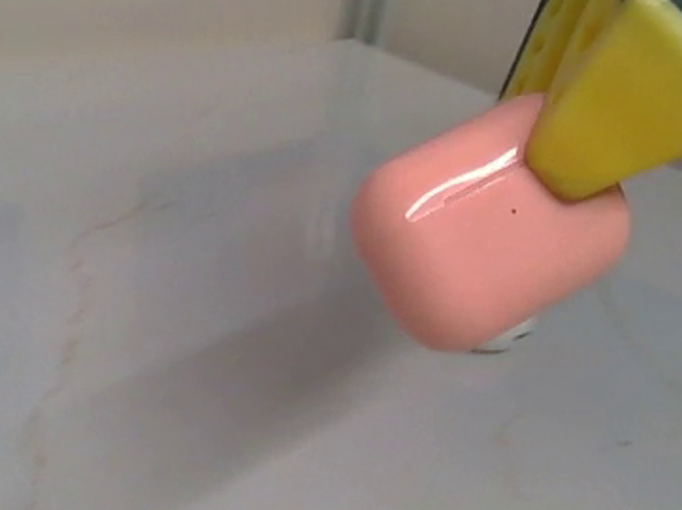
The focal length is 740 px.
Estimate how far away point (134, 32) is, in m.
0.63
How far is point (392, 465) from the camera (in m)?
0.26
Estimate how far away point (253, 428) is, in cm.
26.2
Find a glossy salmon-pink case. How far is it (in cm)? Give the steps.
Location: (470, 247)
Edges: (440, 136), (539, 310)
Span in the image = √((539 − 440)² + (310 − 136)²) = 200 px
Physical span ≈ 4.2 cm
Depth = focal length × physical span / span in the image = 740 × 4.2 / 200 = 15.5 cm
